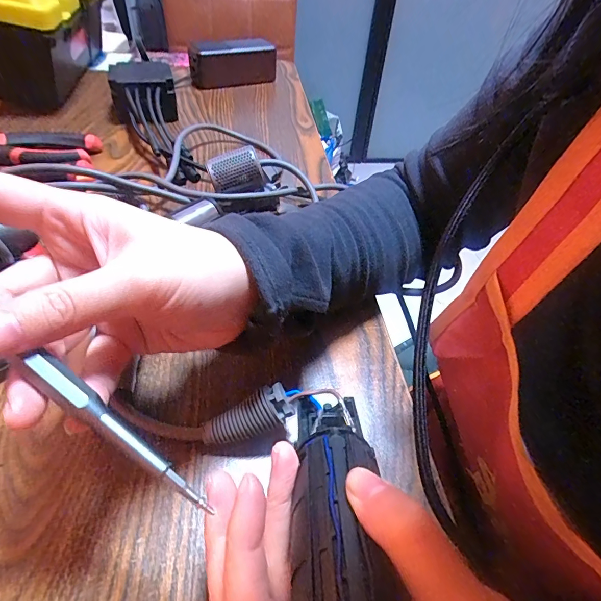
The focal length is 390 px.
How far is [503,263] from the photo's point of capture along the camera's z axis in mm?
178

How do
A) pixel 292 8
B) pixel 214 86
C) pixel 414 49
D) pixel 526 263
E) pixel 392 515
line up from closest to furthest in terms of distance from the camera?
pixel 392 515, pixel 526 263, pixel 214 86, pixel 292 8, pixel 414 49

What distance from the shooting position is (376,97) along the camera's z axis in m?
1.654

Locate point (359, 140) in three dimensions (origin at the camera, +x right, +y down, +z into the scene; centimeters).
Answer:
(25.5, -68.5, 167.6)

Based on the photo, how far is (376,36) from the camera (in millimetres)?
1439

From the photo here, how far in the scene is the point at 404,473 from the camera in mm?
212

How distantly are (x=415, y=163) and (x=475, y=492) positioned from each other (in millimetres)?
229

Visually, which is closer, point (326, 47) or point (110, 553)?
point (110, 553)

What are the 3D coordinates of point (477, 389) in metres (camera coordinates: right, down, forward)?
(0.100, 0.050, 0.220)

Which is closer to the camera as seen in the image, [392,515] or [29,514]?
[392,515]

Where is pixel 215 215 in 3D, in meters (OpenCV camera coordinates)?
(-0.072, -0.072, 0.329)

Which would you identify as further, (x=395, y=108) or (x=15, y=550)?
(x=395, y=108)

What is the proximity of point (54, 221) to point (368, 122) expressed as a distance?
5.702 ft

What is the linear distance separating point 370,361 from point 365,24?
1.517 metres

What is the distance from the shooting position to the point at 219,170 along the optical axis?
1.118ft

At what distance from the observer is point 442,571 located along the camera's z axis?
0.345ft

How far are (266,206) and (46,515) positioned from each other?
28.5cm

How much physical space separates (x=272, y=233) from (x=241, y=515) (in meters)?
0.121

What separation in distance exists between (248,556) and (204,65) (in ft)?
1.987

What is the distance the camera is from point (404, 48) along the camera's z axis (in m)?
1.607

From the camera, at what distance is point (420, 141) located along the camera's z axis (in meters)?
1.990

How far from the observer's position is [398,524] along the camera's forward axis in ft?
0.365

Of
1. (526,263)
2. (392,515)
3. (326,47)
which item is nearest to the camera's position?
(392,515)
